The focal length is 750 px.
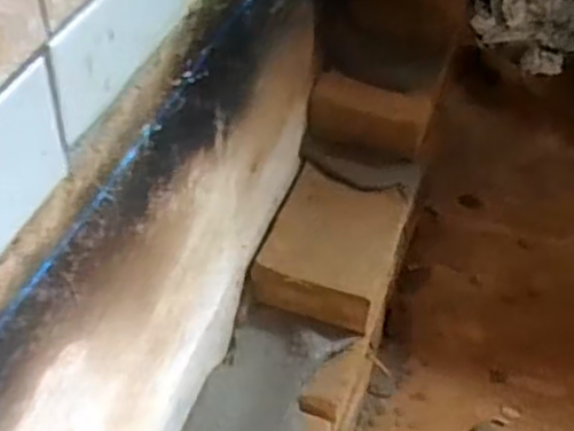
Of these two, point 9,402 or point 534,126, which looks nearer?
point 9,402

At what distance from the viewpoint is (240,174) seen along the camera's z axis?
56.7 centimetres

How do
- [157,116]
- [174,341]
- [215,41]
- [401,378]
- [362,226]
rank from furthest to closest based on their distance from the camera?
[401,378] > [362,226] > [174,341] > [215,41] > [157,116]

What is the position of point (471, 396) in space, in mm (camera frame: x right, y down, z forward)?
(208, 204, 826)

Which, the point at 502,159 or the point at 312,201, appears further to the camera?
the point at 502,159

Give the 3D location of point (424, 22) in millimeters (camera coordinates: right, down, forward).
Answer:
(130, -182, 709)

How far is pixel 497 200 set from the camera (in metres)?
0.995

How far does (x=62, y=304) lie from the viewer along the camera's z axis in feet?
1.141

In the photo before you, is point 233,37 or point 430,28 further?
point 430,28

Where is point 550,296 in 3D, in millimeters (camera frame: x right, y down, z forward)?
(345, 105, 957)

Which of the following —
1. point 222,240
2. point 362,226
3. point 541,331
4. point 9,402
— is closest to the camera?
point 9,402

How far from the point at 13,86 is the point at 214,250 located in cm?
31.7

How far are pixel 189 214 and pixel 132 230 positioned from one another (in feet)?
0.277

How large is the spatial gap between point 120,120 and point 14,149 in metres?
0.100

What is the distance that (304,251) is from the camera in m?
0.654

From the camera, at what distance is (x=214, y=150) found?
1.634 ft

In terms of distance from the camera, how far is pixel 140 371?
46.8 cm

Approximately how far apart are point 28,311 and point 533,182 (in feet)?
2.579

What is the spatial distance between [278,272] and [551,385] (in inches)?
15.62

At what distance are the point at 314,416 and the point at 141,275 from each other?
0.243 m

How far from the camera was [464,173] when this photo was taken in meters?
0.996

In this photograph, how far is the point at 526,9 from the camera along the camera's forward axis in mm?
924

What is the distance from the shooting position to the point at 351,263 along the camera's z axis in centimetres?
64.0
